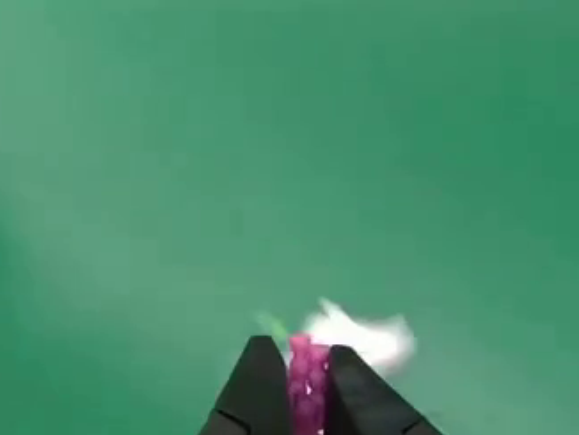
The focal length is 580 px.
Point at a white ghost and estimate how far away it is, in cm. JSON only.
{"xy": [382, 341], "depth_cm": 19.0}
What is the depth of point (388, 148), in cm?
21.1
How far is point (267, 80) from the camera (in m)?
0.232
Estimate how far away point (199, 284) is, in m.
0.212
